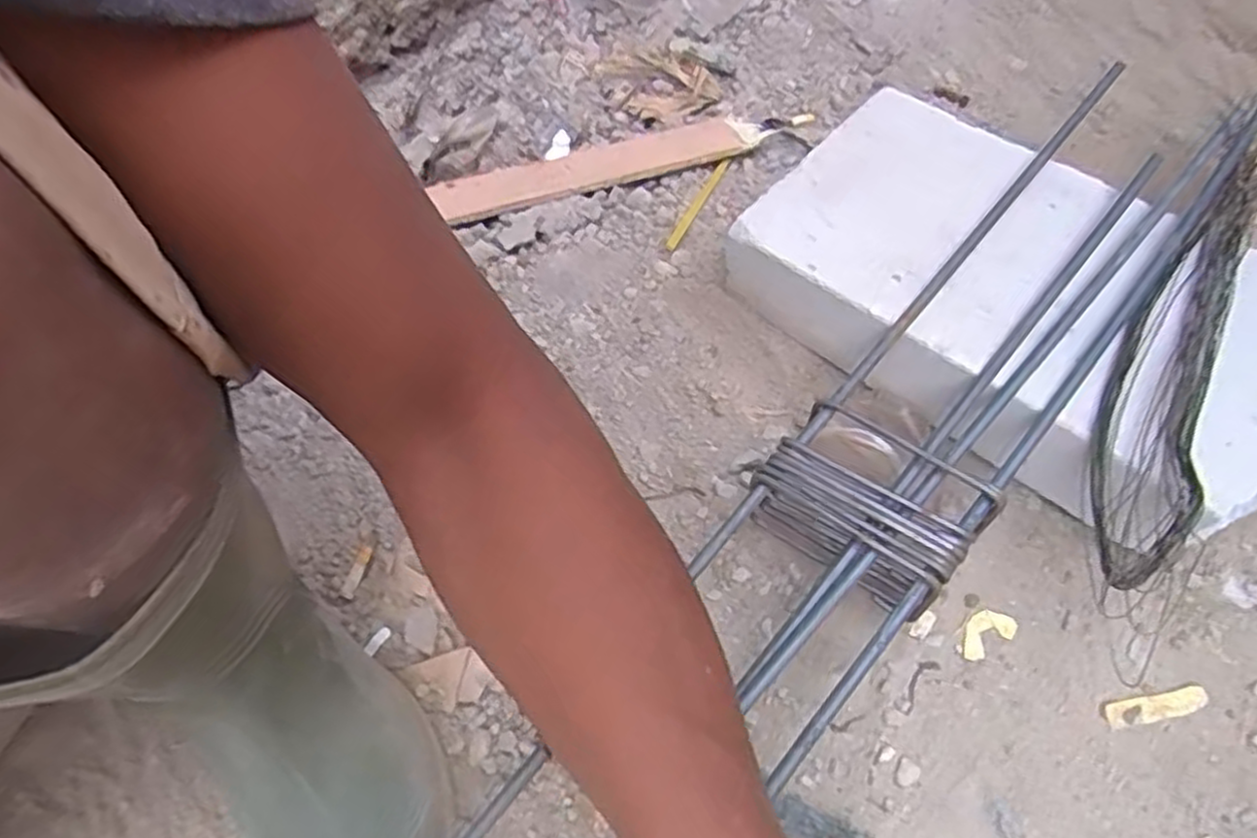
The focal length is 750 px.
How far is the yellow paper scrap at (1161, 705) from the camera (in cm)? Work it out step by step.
Opposite edges: (1102, 718), (1208, 697)
True span ≈ 6.4 cm
Span in pixels = √((1208 − 1102)² + (718 − 697)²) = 108 px
Distance = focal length × true span / span in pixels = 750 × 6.4 / 108 = 44.4 cm
